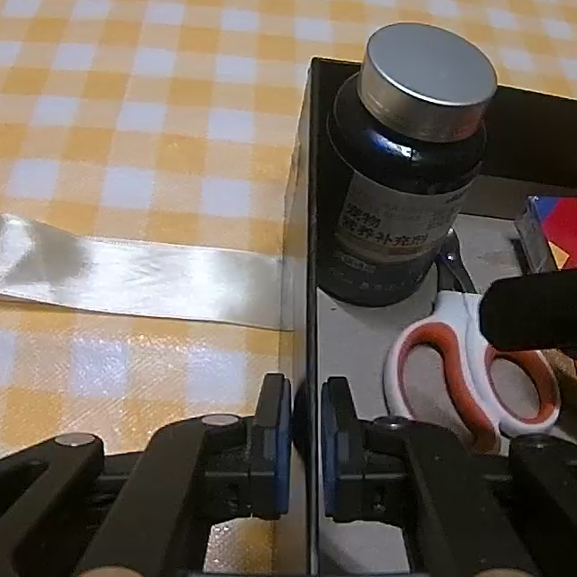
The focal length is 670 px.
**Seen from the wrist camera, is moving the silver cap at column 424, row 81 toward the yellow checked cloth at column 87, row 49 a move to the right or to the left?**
left

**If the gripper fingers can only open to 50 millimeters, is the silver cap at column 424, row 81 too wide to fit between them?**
No

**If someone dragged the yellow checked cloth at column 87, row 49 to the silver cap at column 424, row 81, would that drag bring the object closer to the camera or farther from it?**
closer

